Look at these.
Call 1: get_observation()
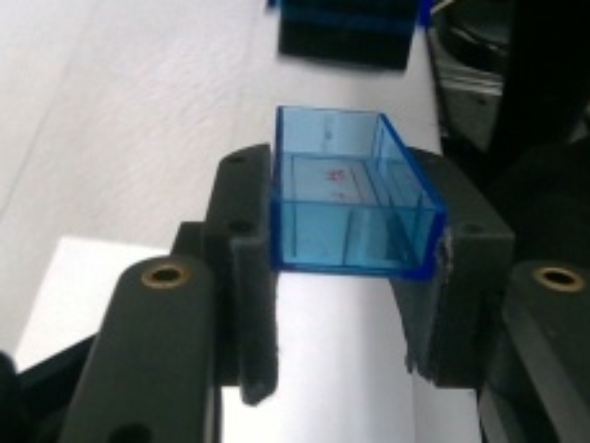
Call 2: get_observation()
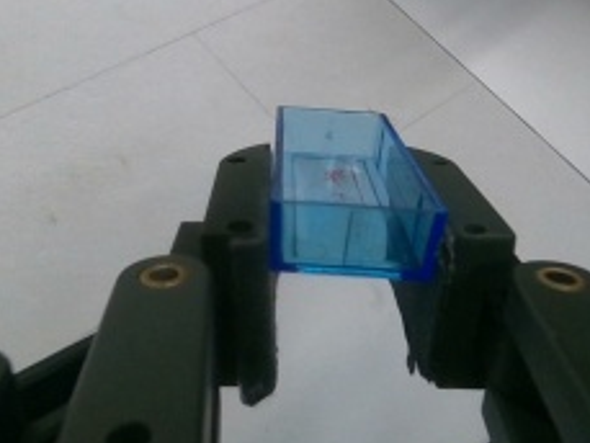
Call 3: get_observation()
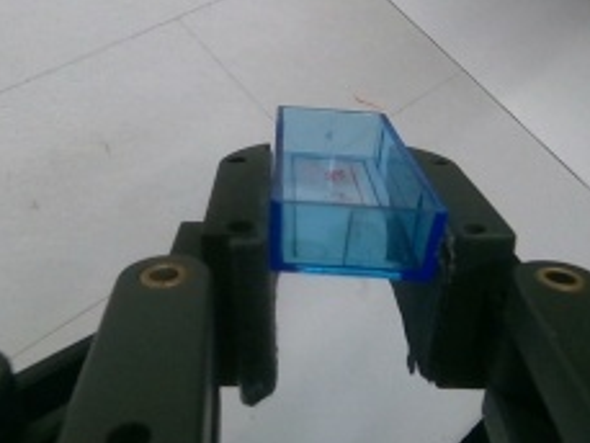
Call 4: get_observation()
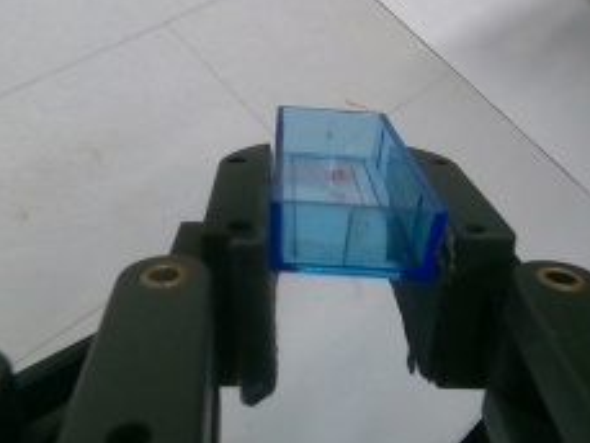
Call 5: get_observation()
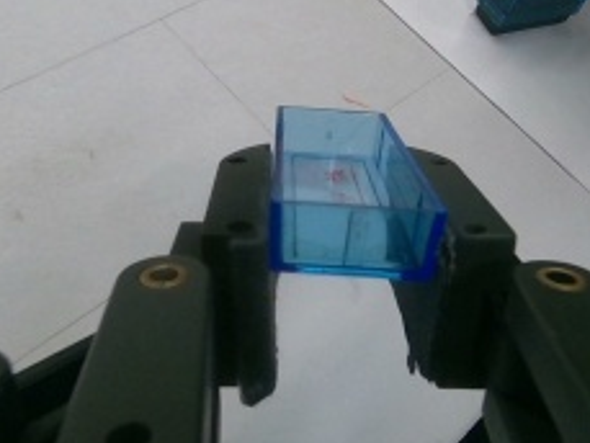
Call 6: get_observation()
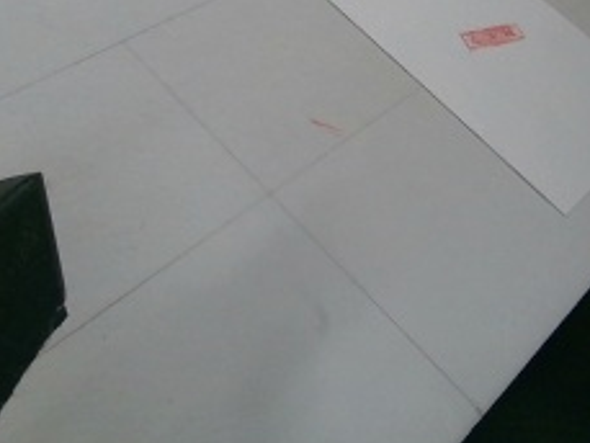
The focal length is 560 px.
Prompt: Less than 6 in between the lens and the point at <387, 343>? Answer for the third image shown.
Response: No.

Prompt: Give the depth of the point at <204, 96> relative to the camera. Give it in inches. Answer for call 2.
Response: Somewhere near 9.1 in.

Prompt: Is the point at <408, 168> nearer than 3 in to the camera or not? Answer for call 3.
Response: No.

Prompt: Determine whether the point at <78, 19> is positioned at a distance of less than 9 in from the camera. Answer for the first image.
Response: No.

